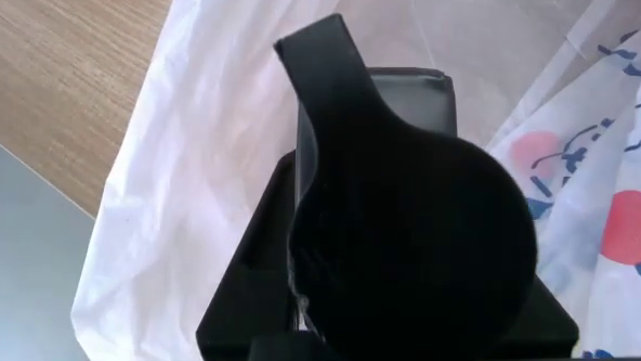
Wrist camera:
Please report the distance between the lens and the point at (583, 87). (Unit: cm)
17.6

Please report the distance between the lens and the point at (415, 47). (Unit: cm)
20.4

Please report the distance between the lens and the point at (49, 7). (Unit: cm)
28.7

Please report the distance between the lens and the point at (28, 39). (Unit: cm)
28.5

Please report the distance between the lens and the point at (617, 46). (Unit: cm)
17.2

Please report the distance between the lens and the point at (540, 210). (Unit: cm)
16.1

